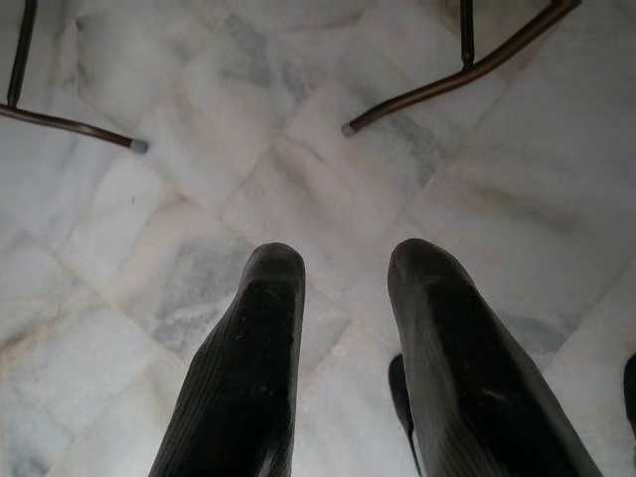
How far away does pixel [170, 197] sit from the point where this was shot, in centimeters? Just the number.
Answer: 80.0
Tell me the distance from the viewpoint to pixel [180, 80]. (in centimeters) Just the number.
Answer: 85.5
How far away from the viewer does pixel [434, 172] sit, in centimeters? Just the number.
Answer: 71.7
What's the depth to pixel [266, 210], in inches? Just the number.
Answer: 29.8
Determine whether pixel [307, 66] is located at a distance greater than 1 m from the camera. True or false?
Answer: False
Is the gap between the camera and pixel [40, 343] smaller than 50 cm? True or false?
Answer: False
